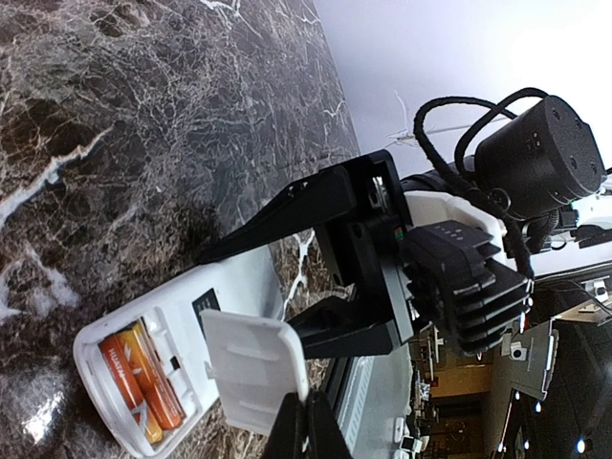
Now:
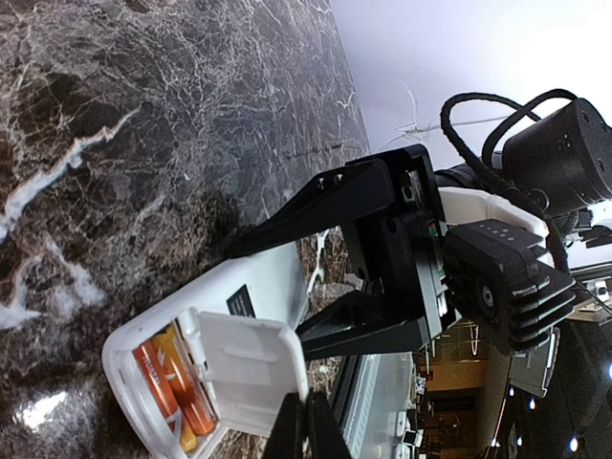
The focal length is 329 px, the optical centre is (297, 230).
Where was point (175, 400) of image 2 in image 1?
[141, 393]
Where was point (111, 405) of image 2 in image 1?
[84, 397]
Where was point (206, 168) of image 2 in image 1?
[178, 181]
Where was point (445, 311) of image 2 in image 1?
[417, 315]
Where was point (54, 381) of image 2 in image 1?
[32, 372]
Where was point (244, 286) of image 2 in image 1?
[211, 290]
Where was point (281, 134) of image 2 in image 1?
[260, 145]
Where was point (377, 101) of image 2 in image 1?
[367, 109]
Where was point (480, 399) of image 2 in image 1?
[486, 404]
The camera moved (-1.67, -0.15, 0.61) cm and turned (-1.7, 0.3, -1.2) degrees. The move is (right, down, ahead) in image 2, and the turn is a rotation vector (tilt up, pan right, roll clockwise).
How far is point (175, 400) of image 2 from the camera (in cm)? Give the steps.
In image 1: (141, 393)
Lens distortion: too large to triangulate
Estimated depth ≈ 9.1 cm
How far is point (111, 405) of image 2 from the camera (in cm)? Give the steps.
In image 1: (84, 397)
Lens distortion: too large to triangulate
Estimated depth ≈ 8.2 cm
